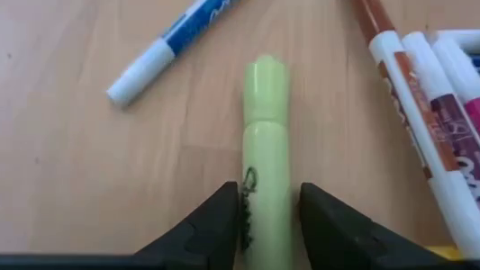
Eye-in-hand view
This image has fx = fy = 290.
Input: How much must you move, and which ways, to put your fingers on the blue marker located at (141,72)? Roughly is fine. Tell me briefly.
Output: The move is 5 centimetres to the left, 5 centimetres up and 2 centimetres forward.
